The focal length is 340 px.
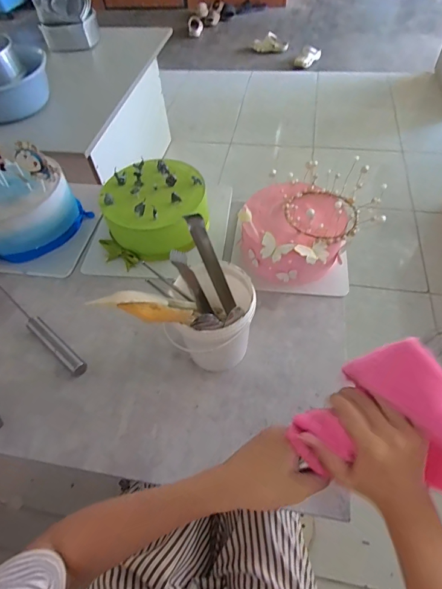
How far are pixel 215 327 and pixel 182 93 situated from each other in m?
1.884

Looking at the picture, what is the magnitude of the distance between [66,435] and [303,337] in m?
0.378

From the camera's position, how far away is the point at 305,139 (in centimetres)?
169.5

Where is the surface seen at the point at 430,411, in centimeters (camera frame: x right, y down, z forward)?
(17.6, 9.9, 28.9)

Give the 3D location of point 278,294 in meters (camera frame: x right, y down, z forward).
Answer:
(0.100, 0.001, 0.594)

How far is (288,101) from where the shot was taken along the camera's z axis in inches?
73.32

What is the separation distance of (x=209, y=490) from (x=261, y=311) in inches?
12.22

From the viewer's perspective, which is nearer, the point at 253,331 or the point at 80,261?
the point at 253,331

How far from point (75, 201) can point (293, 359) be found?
53.8 cm

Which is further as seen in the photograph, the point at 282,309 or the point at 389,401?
the point at 282,309

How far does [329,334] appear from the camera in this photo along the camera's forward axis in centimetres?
54.8

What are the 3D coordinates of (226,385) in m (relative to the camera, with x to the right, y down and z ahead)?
(0.009, 0.135, 0.512)

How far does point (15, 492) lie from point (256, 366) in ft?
2.545

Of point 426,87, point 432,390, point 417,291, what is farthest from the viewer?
point 426,87

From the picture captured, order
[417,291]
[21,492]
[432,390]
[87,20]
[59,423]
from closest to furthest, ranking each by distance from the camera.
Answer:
1. [432,390]
2. [59,423]
3. [21,492]
4. [417,291]
5. [87,20]

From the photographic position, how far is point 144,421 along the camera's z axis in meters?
0.493

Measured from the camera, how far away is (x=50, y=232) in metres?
0.679

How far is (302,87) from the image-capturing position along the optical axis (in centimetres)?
195.0

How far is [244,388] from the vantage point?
1.661 ft

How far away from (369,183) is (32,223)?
4.301 ft

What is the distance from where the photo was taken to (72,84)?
1443 mm

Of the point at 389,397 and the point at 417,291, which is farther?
the point at 417,291

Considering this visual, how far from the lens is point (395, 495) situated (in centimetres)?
30.5
